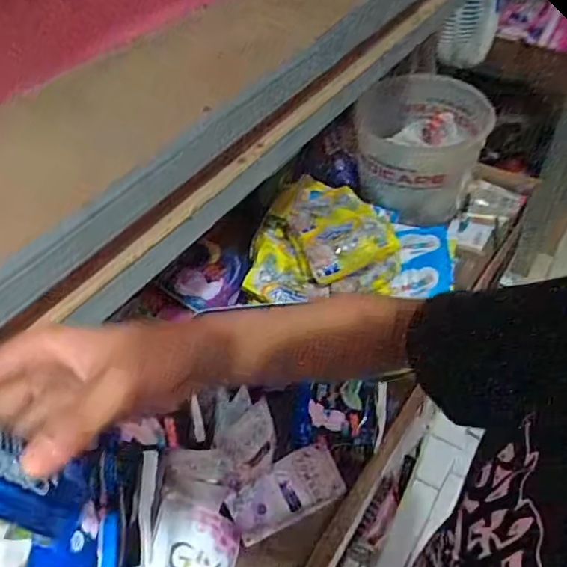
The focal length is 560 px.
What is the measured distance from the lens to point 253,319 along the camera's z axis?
1.301 feet

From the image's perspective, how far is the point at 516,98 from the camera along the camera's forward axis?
74.15 inches

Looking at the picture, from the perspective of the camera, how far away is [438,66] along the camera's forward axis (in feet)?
4.78

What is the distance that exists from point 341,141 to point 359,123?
50 mm

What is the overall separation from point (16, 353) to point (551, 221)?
2.15 metres

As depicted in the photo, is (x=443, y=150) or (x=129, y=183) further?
(x=443, y=150)

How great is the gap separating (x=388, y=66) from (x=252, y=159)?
34.9cm

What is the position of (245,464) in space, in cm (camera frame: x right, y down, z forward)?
(-4.9, 23.5, 72.7)

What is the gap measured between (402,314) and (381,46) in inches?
17.21

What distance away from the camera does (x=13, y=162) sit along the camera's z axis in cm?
57.4

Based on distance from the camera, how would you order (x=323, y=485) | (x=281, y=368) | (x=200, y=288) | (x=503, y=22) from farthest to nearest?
(x=503, y=22), (x=200, y=288), (x=323, y=485), (x=281, y=368)

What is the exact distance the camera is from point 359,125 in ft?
3.74

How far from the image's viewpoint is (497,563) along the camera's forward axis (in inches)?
11.38

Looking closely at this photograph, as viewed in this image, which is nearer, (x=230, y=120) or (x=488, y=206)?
(x=230, y=120)

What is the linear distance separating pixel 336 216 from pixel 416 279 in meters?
0.17

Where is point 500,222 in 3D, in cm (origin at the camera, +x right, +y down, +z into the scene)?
(45.6, -12.8, 117.7)

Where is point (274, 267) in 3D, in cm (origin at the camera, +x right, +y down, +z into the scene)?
(-1.5, -2.6, 89.4)

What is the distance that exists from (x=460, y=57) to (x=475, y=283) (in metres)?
0.70

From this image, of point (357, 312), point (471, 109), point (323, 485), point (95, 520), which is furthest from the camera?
point (471, 109)

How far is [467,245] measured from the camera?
1095 mm

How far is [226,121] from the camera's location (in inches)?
19.66

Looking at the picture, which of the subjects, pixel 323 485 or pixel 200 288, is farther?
pixel 200 288

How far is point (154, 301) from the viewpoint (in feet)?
2.92
